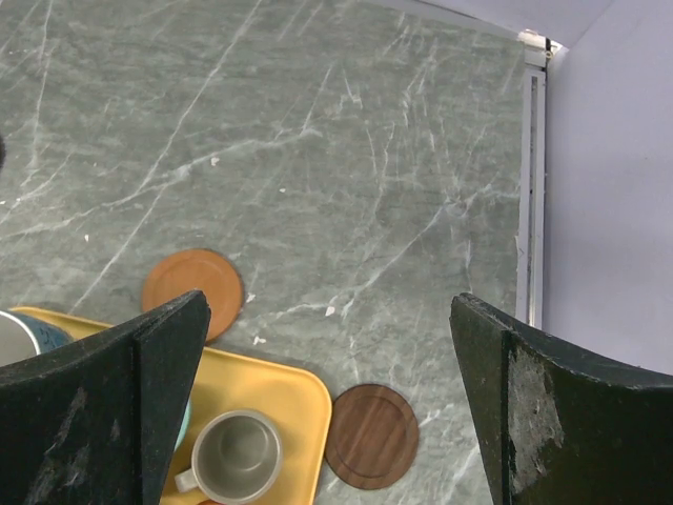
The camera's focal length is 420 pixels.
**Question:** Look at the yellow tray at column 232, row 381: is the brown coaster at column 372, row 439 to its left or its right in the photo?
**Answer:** right

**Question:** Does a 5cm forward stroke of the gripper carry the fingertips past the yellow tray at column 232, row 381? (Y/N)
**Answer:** N

